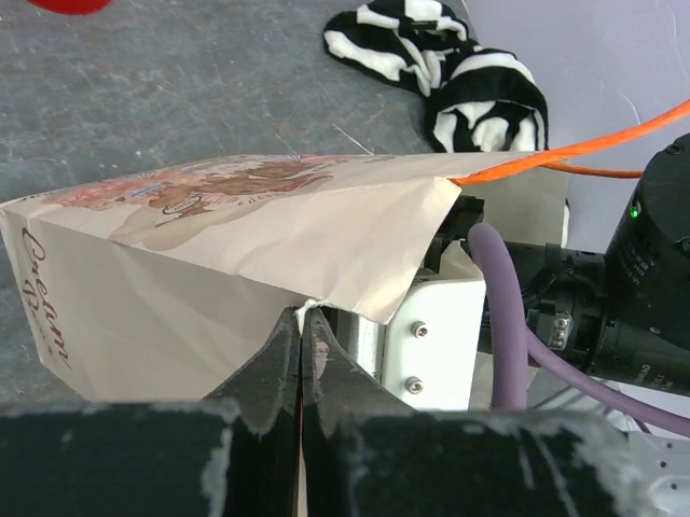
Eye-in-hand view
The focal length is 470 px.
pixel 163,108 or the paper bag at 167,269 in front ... paper bag at 167,269
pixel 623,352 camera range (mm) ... 198
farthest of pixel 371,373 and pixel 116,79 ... pixel 116,79
